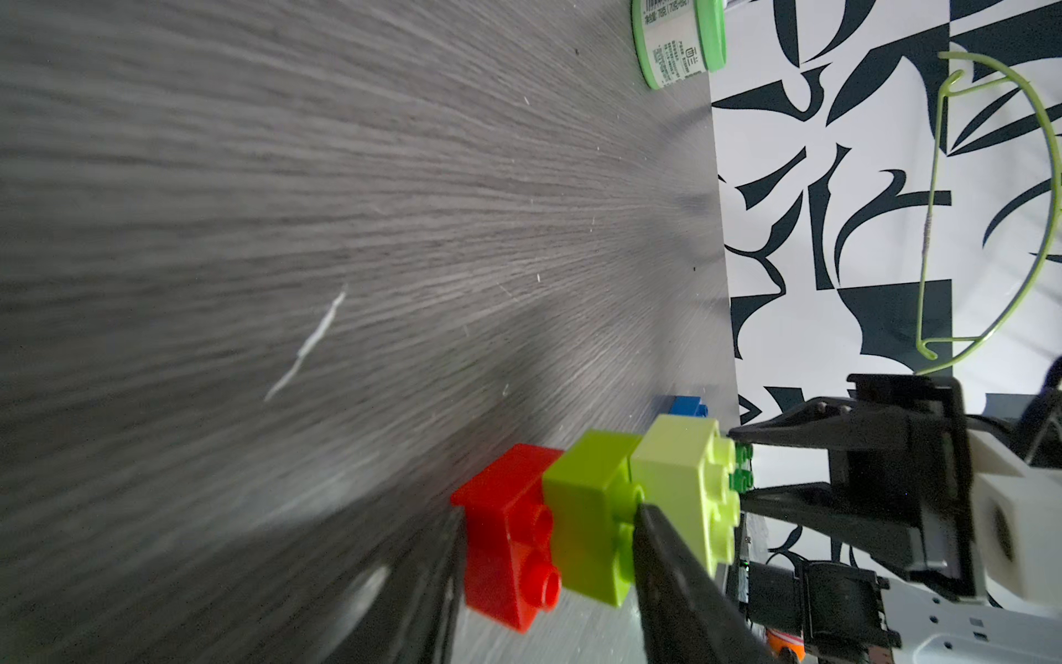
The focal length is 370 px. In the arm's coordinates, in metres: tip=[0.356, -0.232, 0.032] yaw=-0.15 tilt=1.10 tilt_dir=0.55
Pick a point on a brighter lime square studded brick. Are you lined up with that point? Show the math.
Brighter lime square studded brick: at (683, 462)
Where the gripper would land if lowered straight down: (537, 531)
Error right in the picture ~ 0.014 m
Error up in the picture ~ 0.017 m
Picture right, in the arm's axes = (cos(yaw), sin(yaw)) = (cos(-0.15), sin(-0.15)) = (0.989, -0.149)
Picture up, in the arm's axes = (-sin(yaw), cos(yaw)) = (0.149, 0.989)
Move = error right * picture right + error up * picture up = 0.014 * (0.989, -0.149) + 0.017 * (0.149, 0.989) = (0.016, 0.015) m
New position = tip + move = (0.356, -0.232) + (0.016, 0.015) = (0.372, -0.217) m
Length of the move = sqrt(0.016**2 + 0.015**2) = 0.022 m
Lined up (within 0.02 m)? 0.022 >= 0.02, so no
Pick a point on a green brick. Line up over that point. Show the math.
Green brick: at (592, 494)
Where the gripper would land if lowered straight down: (537, 531)
Error right in the picture ~ -0.003 m
Error up in the picture ~ 0.012 m
Picture right, in the arm's axes = (cos(yaw), sin(yaw)) = (cos(-0.15), sin(-0.15)) = (0.989, -0.149)
Picture up, in the arm's axes = (-sin(yaw), cos(yaw)) = (0.149, 0.989)
Move = error right * picture right + error up * picture up = -0.003 * (0.989, -0.149) + 0.012 * (0.149, 0.989) = (-0.001, 0.012) m
New position = tip + move = (0.356, -0.232) + (-0.001, 0.012) = (0.355, -0.220) m
Length of the move = sqrt((-0.001)**2 + 0.012**2) = 0.012 m
Lined up before moving (within 0.02 m)? 0.012 < 0.02, so yes
